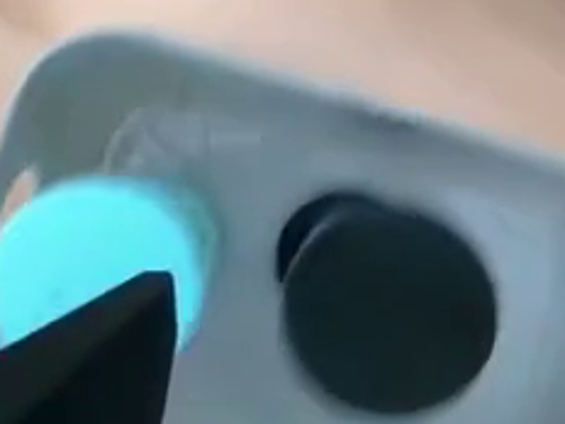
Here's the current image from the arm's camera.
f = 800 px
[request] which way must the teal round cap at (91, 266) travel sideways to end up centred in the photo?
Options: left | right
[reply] right
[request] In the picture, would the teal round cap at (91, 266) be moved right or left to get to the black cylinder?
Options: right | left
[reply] right
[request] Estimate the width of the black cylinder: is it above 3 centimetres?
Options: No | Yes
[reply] Yes
